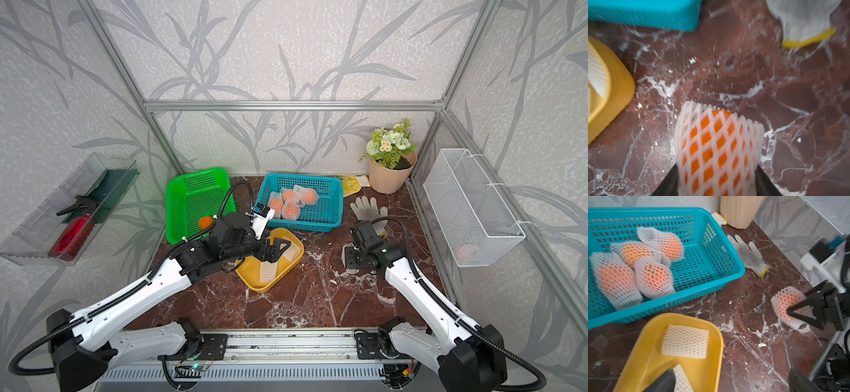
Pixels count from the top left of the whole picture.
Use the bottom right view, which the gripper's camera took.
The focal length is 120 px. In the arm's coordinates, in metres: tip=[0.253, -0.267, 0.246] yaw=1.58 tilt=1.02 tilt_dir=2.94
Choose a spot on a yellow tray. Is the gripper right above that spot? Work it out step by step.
Yellow tray: at (641, 357)
Where the gripper would land: (700, 378)
Gap right in the image ≈ -0.121 m
Gap up in the image ≈ 0.033 m
Image right, in the arm's axes = (cos(yaw), sin(yaw)) = (cos(1.58), sin(1.58)) = (-0.009, 1.000)
Image up, in the arm's axes = (-sin(yaw), cos(yaw)) = (-1.000, -0.009)
Move = gap right × image right + gap up × image up = -0.121 × (-0.009, 1.000) + 0.033 × (-1.000, -0.009) = (-0.032, -0.121) m
New position = tip + move = (0.253, -0.267) + (-0.032, -0.121) = (0.221, -0.388) m
Distance to move = √((-0.032)² + (-0.121)²) = 0.125 m
Lined up (within 0.02 m)? 0.125 ≥ 0.02, so no
